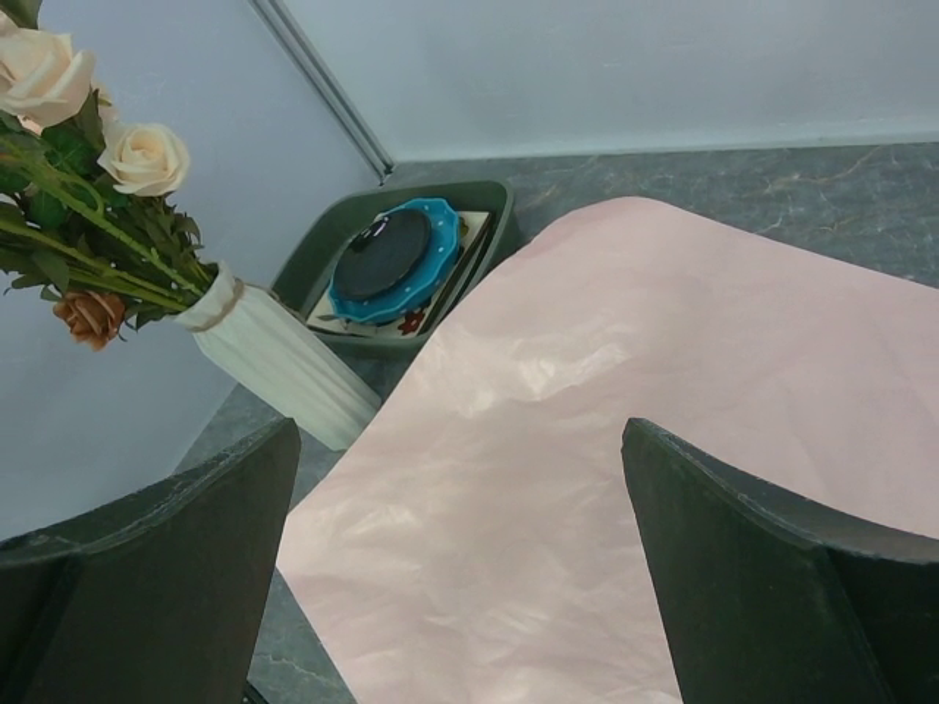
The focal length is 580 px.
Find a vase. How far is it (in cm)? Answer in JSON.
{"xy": [253, 338], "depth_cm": 51.2}
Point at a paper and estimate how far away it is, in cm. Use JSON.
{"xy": [464, 565], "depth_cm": 49.1}
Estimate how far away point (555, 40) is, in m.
0.659
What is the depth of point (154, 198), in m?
0.388
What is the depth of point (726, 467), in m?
0.107
